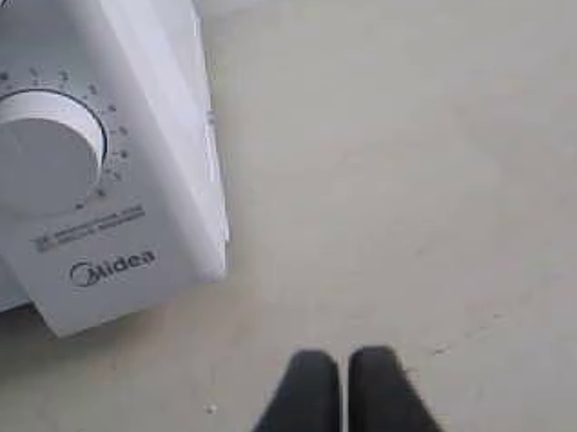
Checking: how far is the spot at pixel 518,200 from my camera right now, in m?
~0.411 meters
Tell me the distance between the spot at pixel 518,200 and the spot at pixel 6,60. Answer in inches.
~9.0 inches
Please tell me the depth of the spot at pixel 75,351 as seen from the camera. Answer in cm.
~42.8 centimeters
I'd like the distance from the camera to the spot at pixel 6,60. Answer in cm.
~32.4 centimeters
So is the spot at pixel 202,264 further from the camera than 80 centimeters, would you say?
No
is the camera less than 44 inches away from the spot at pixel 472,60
Yes
